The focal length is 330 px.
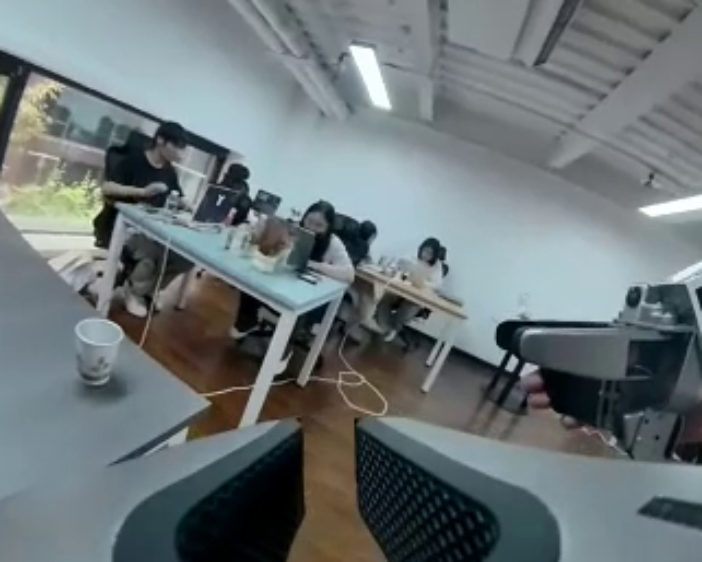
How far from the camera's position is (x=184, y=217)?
1716 millimetres

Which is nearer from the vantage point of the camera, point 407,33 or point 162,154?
point 162,154

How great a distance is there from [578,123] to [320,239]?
3.094 m

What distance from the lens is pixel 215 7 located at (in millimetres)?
2275

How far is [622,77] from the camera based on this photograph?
74.69 inches

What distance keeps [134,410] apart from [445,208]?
13.369 ft

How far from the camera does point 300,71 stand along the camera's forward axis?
10.091 ft

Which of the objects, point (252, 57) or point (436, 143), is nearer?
point (252, 57)

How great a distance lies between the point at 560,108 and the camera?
2826 mm

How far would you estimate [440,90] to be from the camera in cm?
367.5

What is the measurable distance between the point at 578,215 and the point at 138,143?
4744 mm

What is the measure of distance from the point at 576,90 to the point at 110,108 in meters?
4.054

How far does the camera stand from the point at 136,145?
1.887 m

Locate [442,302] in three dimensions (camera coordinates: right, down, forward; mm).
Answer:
(773, 190, 2741)

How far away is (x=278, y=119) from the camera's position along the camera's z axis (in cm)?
416.5

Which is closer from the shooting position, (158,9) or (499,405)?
(158,9)

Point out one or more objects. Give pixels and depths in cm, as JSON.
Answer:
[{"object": "cup", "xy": [99, 353], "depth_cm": 41.3}]

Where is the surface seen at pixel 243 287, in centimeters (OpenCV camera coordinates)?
(-45.3, 3.2, 135.4)
